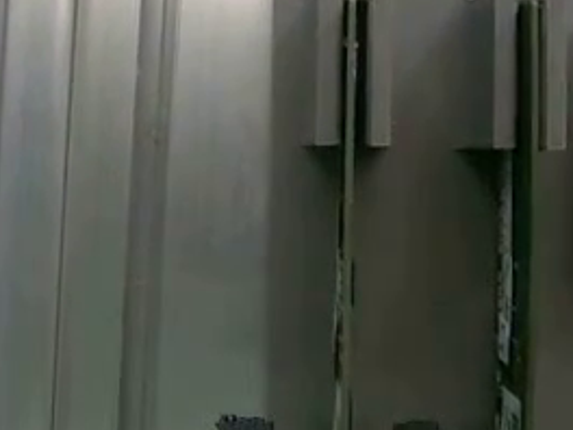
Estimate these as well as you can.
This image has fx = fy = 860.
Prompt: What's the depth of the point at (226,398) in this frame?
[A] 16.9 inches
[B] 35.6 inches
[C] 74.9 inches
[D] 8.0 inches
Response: [D] 8.0 inches

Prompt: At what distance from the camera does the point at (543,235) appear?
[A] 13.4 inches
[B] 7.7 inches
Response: [B] 7.7 inches

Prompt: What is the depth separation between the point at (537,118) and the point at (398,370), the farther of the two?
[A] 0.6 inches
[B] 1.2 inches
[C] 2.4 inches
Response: [B] 1.2 inches

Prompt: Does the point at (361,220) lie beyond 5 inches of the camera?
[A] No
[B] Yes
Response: [B] Yes

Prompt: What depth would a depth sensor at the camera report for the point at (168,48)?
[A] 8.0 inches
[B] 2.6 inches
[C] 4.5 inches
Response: [A] 8.0 inches

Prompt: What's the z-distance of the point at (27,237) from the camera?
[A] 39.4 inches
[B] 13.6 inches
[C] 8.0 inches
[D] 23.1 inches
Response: [C] 8.0 inches

